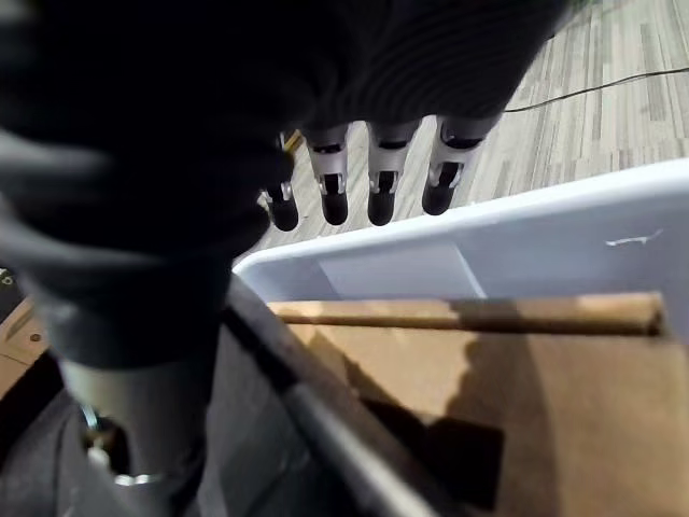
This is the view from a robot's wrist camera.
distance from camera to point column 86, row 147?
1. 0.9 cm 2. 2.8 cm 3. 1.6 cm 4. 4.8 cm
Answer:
4
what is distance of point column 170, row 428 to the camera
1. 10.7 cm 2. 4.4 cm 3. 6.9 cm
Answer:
3
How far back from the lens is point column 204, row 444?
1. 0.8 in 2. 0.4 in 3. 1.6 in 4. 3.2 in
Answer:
4
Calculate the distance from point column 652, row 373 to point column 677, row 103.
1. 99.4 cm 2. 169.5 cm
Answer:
1
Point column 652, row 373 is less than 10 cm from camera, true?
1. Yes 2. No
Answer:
1
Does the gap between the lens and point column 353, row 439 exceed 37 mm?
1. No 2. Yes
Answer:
2
